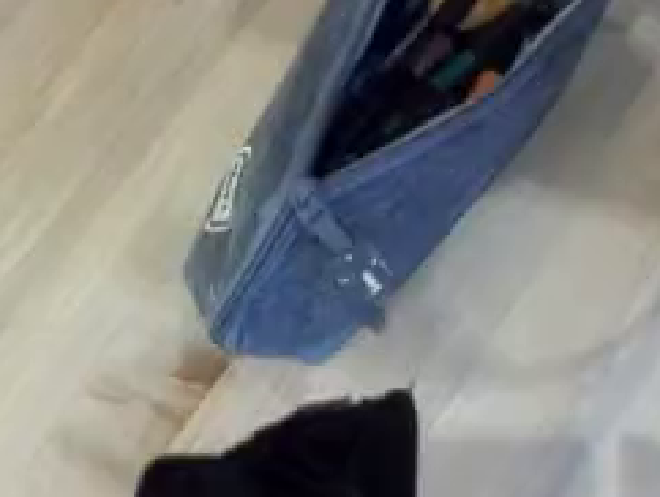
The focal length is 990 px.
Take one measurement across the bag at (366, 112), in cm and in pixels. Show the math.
Real size ≈ 9.6 cm
Edge pixels: (292, 63), (483, 190)
Size in pixels = √((483 - 292)² + (190 - 63)²) = 229 px
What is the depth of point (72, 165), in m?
0.46
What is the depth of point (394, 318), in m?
0.46
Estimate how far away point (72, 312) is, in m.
0.45
